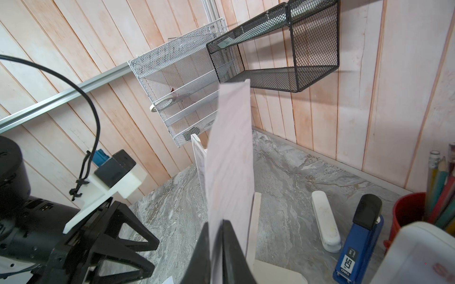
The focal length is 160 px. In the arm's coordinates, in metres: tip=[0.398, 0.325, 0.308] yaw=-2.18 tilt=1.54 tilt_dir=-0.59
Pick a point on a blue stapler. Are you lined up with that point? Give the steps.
Blue stapler: at (357, 242)
Going straight down, the gripper lands: below the picture
Gap right in the picture ~ 0.148 m
Gap up in the picture ~ 0.097 m
Picture right, in the arm's axes = (cos(yaw), sin(yaw)) = (cos(-2.18), sin(-2.18)) = (-0.572, -0.820)
Picture up, in the arm's axes = (-sin(yaw), cos(yaw)) = (0.820, -0.572)
Move = gap right * picture right + gap up * picture up = 0.148 * (-0.572, -0.820) + 0.097 * (0.820, -0.572) = (-0.005, -0.177) m
Goal = tip + move = (0.398, 0.325) + (-0.005, -0.177) = (0.393, 0.148) m
Distance to move = sqrt((-0.005)**2 + (-0.177)**2) = 0.177 m
Lined up (within 0.02 m)? 0.177 >= 0.02, so no
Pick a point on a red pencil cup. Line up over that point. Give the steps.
Red pencil cup: at (406, 213)
Going straight down, the gripper lands: below the picture
Gap right in the picture ~ 0.213 m
Gap up in the picture ~ 0.099 m
Picture right, in the arm's axes = (cos(yaw), sin(yaw)) = (cos(-2.18), sin(-2.18)) = (-0.572, -0.820)
Picture up, in the arm's axes = (-sin(yaw), cos(yaw)) = (0.820, -0.572)
Move = gap right * picture right + gap up * picture up = 0.213 * (-0.572, -0.820) + 0.099 * (0.820, -0.572) = (-0.041, -0.231) m
Goal = tip + move = (0.398, 0.325) + (-0.041, -0.231) = (0.357, 0.094) m
Distance to move = sqrt((-0.041)**2 + (-0.231)**2) = 0.235 m
Lined up before moving (within 0.02 m)? 0.235 >= 0.02, so no
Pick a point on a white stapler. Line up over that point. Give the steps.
White stapler: at (325, 221)
Going straight down, the gripper lands: below the picture
Gap right in the picture ~ 0.122 m
Gap up in the picture ~ 0.143 m
Picture right, in the arm's axes = (cos(yaw), sin(yaw)) = (cos(-2.18), sin(-2.18)) = (-0.572, -0.820)
Picture up, in the arm's axes = (-sin(yaw), cos(yaw)) = (0.820, -0.572)
Move = gap right * picture right + gap up * picture up = 0.122 * (-0.572, -0.820) + 0.143 * (0.820, -0.572) = (0.047, -0.182) m
Goal = tip + move = (0.398, 0.325) + (0.047, -0.182) = (0.445, 0.143) m
Distance to move = sqrt(0.047**2 + (-0.182)**2) = 0.188 m
Lined up before moving (within 0.02 m)? 0.188 >= 0.02, so no
